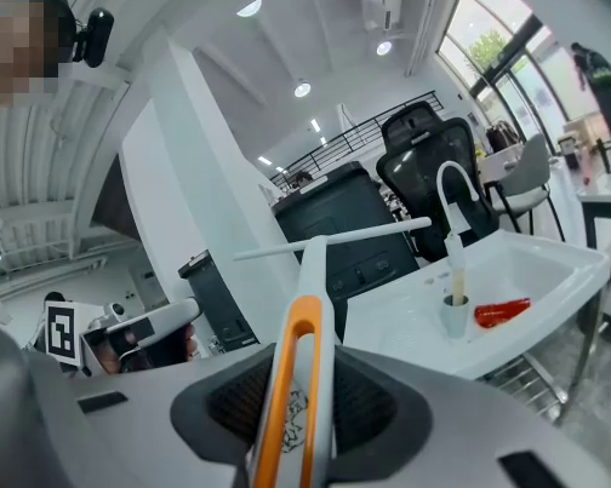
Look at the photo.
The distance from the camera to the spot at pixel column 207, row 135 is 579 mm.
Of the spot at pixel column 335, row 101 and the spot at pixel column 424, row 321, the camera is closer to the spot at pixel column 424, row 321.
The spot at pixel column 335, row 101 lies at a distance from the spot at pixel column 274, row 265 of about 6147 mm.
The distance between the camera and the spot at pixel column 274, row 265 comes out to 600 mm.
